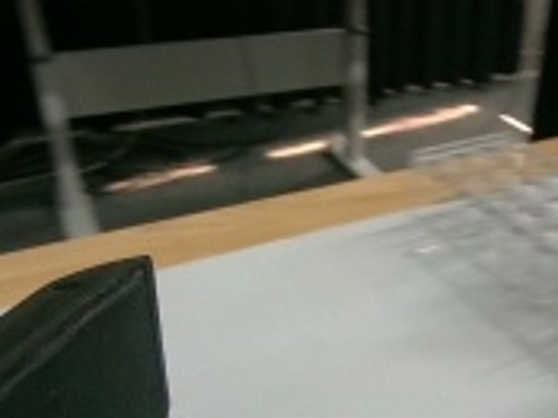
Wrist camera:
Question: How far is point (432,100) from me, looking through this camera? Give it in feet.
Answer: 8.1 feet

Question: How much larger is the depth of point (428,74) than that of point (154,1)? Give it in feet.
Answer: 1.6 feet

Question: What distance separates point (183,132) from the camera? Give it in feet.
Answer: 7.4 feet

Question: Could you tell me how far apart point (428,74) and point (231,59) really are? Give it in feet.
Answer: 3.2 feet

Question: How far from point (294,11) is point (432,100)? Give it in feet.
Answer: 1.9 feet

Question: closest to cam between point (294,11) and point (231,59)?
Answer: Point (231,59)

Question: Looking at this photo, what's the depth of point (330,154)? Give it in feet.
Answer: 6.9 feet

